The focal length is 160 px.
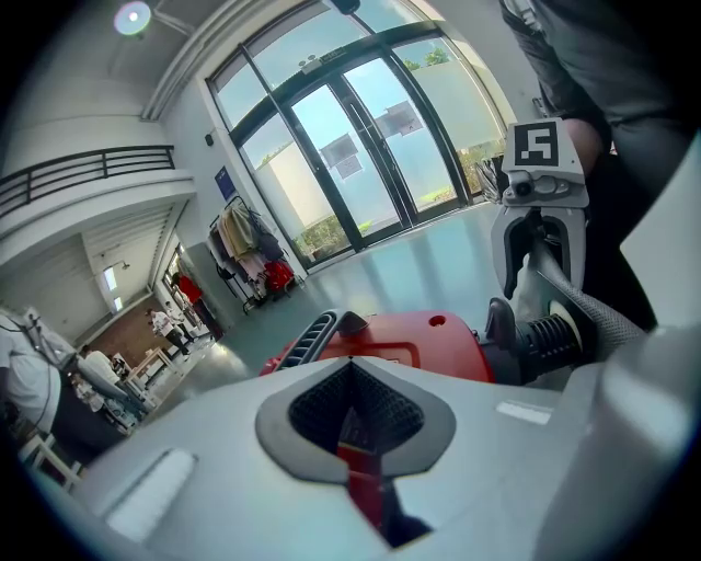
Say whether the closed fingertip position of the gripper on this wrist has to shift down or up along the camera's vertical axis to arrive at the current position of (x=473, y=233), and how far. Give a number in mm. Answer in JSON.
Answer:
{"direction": "up", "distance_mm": 427}

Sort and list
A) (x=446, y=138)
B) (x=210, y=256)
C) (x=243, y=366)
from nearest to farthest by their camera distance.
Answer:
1. (x=243, y=366)
2. (x=446, y=138)
3. (x=210, y=256)

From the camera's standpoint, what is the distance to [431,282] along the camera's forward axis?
40.04 inches

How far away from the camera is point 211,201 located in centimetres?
211.2

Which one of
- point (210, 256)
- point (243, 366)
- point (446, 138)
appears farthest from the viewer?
point (210, 256)

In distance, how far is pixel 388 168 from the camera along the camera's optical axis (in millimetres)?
1832

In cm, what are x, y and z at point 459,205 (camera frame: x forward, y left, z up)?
(184.0, -141.6, 93.5)

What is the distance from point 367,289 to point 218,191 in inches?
107.72

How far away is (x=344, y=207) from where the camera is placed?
2.157 m

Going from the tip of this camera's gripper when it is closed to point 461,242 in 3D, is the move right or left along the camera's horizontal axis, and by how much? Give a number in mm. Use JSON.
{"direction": "right", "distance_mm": 914}

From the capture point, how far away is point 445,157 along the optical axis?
1624 mm

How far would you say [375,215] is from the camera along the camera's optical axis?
2.150m

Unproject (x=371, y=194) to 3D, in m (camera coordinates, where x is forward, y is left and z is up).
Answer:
(2.029, -0.274, 1.081)

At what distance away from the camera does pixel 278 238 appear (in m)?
2.299

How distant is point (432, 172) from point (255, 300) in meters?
3.207

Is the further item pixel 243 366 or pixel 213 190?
pixel 213 190

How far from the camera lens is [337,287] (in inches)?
64.92

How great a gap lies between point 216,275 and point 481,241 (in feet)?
12.108

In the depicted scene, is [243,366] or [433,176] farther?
[433,176]

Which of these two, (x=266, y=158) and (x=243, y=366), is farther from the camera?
(x=266, y=158)

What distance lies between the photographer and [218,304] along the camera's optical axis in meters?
2.416

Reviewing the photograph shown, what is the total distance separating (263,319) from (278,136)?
256.0 centimetres

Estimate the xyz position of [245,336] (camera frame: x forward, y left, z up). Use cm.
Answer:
(165.6, 120.2, -68.9)

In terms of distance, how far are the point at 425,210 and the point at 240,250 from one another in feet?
7.944

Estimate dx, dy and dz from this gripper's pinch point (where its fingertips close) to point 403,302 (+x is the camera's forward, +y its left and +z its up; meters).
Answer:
(0.866, -0.313, -0.105)

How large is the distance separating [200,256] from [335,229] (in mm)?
2471

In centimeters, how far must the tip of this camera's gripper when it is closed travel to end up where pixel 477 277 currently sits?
101.0
